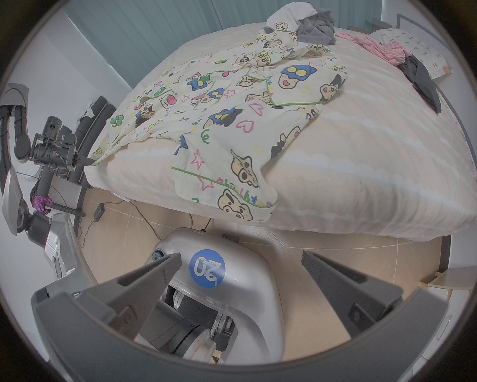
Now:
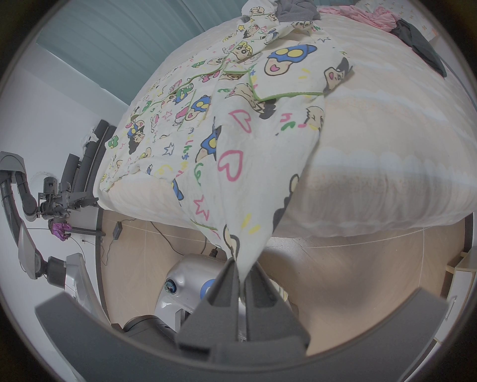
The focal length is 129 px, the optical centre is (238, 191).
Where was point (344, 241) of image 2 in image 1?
[322, 245]
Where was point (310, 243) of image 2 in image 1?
[291, 243]
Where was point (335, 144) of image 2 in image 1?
[326, 152]
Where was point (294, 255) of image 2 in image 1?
[274, 252]
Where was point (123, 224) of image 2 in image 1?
[106, 206]
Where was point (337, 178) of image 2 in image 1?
[325, 175]
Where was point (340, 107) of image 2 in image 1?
[335, 126]
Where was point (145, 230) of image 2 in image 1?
[129, 214]
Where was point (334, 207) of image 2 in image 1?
[320, 198]
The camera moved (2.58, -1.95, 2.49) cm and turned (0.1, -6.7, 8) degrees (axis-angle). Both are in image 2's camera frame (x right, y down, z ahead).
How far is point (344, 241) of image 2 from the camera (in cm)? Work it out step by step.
Match in image 1: (322, 245)
Lens distortion: too large to triangulate
Depth by eye ≈ 39.3 cm
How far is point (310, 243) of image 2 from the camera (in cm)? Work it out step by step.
Match in image 1: (291, 243)
Lens distortion: too large to triangulate
Depth by eye ≈ 43.9 cm
